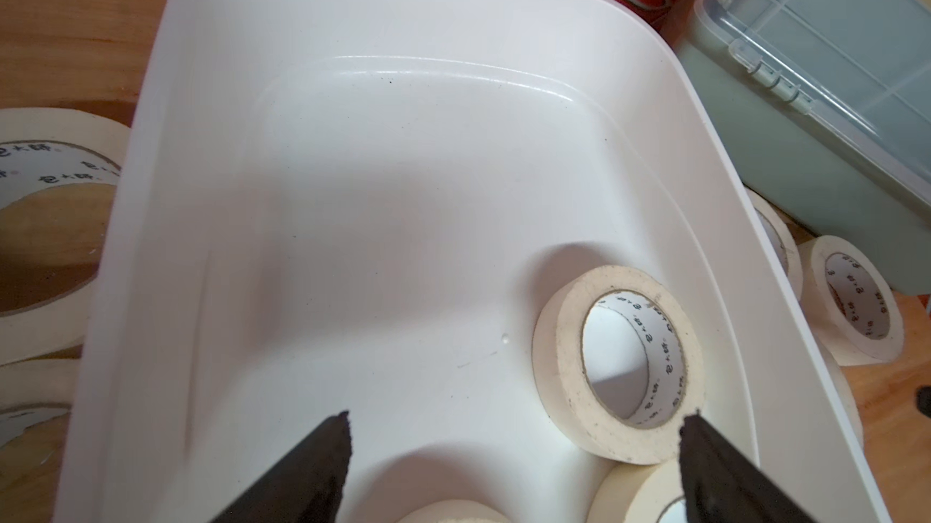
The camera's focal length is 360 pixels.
The breadth of the art tape roll near column 641, row 437 is about 0.12 meters.
The art tape roll near column 641, row 437 is at a depth of 0.22 meters.
